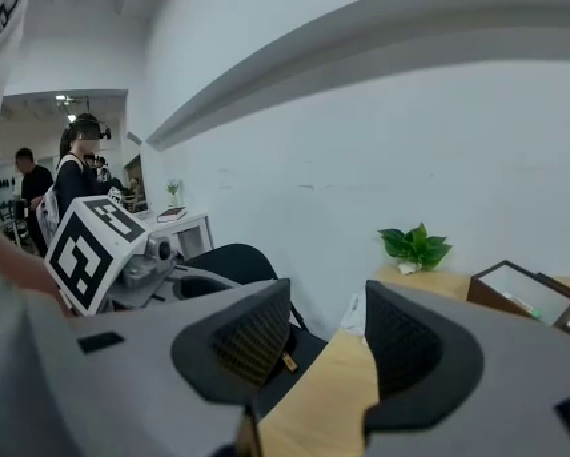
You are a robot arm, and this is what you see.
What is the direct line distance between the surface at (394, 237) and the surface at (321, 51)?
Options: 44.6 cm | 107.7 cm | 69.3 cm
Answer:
69.3 cm
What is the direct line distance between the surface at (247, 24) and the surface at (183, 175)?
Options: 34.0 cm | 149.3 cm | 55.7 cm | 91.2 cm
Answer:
149.3 cm
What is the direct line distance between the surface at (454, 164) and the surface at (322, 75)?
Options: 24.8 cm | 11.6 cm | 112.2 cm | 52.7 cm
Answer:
52.7 cm
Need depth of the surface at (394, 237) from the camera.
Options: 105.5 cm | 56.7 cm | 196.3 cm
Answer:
56.7 cm
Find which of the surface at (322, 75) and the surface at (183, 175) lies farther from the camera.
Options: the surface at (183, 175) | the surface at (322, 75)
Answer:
the surface at (183, 175)
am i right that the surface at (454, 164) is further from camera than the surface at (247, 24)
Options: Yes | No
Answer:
No
